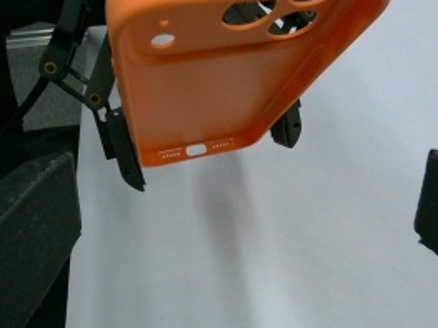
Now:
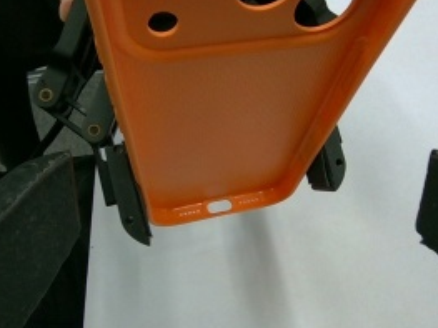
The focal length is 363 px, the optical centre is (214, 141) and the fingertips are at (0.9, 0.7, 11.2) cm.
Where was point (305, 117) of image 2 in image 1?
[271, 91]
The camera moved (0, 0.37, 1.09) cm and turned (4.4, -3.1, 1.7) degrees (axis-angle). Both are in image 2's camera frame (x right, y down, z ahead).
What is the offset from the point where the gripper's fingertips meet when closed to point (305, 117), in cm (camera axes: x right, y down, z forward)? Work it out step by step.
Same point in image 1: (271, 91)
Lens distortion: too large to triangulate
Depth ~ 13.4 cm
Right of the camera = (x - centre x) * depth / focal length = (305 - 214) * 13.4 / 363 = 3.4 cm
Down from the camera = (y - centre y) * depth / focal length = (117 - 141) * 13.4 / 363 = -0.9 cm
From the fingertips = (right, down, depth) - fingertips = (3.4, -0.9, 13.4) - (0.9, 0.7, 11.2) = (2.5, -1.6, 2.2) cm
Between the fingers? no
